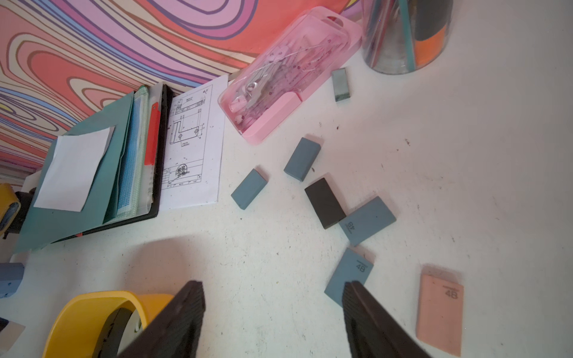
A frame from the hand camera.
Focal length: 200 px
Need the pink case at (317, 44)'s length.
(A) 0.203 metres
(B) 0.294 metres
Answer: (A)
